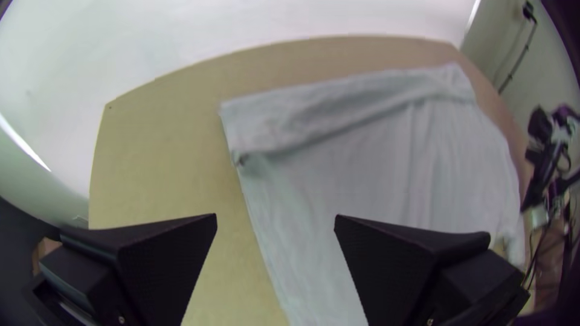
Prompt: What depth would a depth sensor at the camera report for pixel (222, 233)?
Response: Its depth is about 9.2 inches.

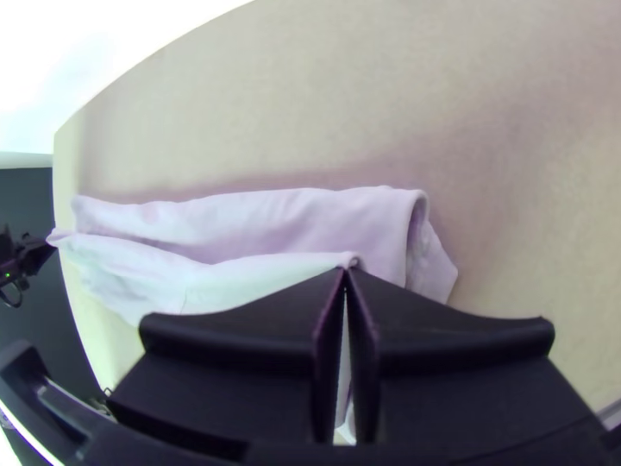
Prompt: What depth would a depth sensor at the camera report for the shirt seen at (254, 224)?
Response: Its depth is about 7.9 inches.

